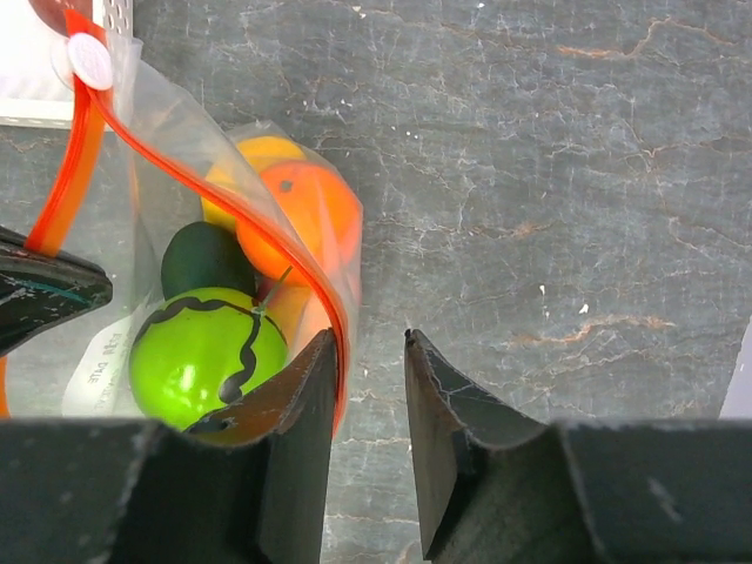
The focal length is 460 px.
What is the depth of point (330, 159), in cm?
38.1
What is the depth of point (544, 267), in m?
0.42
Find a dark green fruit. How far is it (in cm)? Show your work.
Pixel: (205, 257)
Edge pixels: (162, 261), (246, 257)
Apparent size = √((246 − 162)² + (261 − 257)²) = 84 px
Physical size ≈ 5.3 cm
Depth = focal length × physical size ÷ apparent size = 460 × 5.3 ÷ 84 = 29.0 cm
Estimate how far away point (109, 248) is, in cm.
35.3
